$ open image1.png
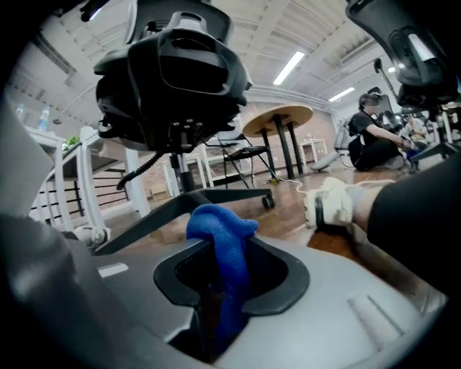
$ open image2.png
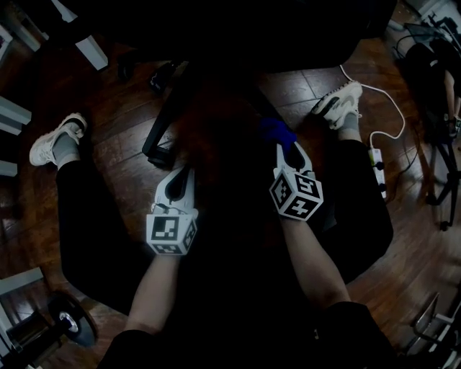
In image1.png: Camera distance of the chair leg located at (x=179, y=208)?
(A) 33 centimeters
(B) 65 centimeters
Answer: A
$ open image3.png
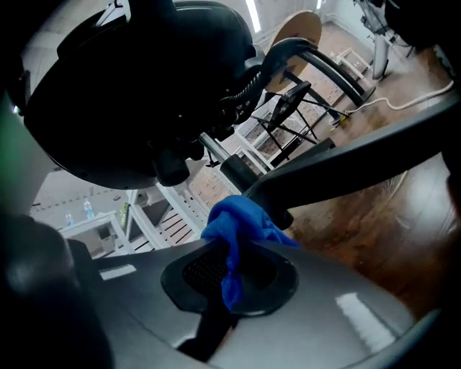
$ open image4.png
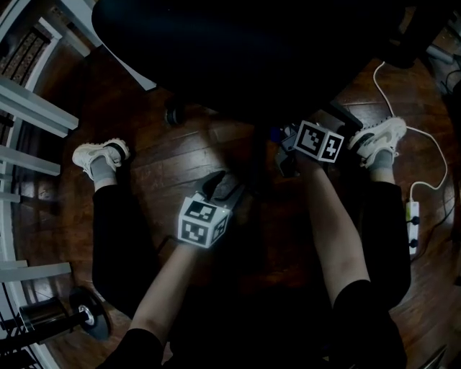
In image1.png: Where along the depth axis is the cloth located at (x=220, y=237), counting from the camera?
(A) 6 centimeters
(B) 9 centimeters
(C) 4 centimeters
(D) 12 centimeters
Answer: B
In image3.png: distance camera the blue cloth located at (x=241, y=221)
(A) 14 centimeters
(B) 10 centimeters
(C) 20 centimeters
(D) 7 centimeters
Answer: B
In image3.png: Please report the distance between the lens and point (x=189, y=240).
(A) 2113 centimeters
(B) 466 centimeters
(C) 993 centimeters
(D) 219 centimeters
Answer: D
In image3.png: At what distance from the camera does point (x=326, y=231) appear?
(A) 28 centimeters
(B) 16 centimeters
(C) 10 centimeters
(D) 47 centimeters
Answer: B
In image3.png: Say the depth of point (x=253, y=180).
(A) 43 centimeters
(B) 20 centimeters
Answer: B
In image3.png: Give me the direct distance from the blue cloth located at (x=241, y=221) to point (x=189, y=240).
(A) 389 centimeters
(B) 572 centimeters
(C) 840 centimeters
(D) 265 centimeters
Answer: D
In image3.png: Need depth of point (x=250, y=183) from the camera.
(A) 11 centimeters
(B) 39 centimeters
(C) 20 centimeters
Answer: C
